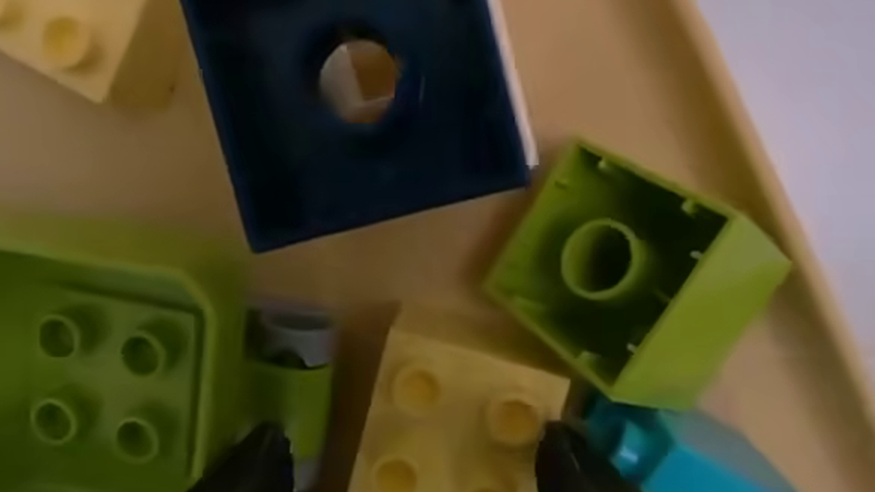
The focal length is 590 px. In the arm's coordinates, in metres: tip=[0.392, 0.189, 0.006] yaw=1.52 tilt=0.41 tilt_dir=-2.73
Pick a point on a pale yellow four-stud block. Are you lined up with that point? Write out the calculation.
Pale yellow four-stud block: pixel (455, 440)
Spot straight below the gripper: (420, 432)
Offset right in the picture ≈ 0.006 m
Offset up in the picture ≈ -0.002 m
Picture right, in the arm's axes = (cos(yaw), sin(yaw)) = (cos(1.52), sin(1.52)) = (0.051, 0.999)
Picture up, in the arm's axes = (-sin(yaw), cos(yaw)) = (-0.999, 0.051)
Move = offset right × picture right + offset up × picture up = 0.006 × (0.051, 0.999) + (-0.002) × (-0.999, 0.051) = (0.002, 0.006) m
Goal = tip + move = (0.392, 0.189) + (0.002, 0.006) = (0.394, 0.195) m
Length of the move = √(0.002² + 0.006²) = 0.006 m
Lined up (within 0.02 m)? 0.006 < 0.02, so yes
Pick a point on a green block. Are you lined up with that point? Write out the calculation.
Green block: pixel (635, 267)
Spot straight below the gripper: (420, 432)
Offset right in the picture ≈ 0.035 m
Offset up in the picture ≈ 0.030 m
Picture right, in the arm's axes = (cos(yaw), sin(yaw)) = (cos(1.52), sin(1.52)) = (0.051, 0.999)
Picture up, in the arm's axes = (-sin(yaw), cos(yaw)) = (-0.999, 0.051)
Move = offset right × picture right + offset up × picture up = 0.035 × (0.051, 0.999) + 0.030 × (-0.999, 0.051) = (-0.028, 0.036) m
Goal = tip + move = (0.392, 0.189) + (-0.028, 0.036) = (0.364, 0.225) m
Length of the move = √((-0.028)² + 0.036²) = 0.046 m
Lined up (within 0.02 m)? 0.046 ≥ 0.02, so no
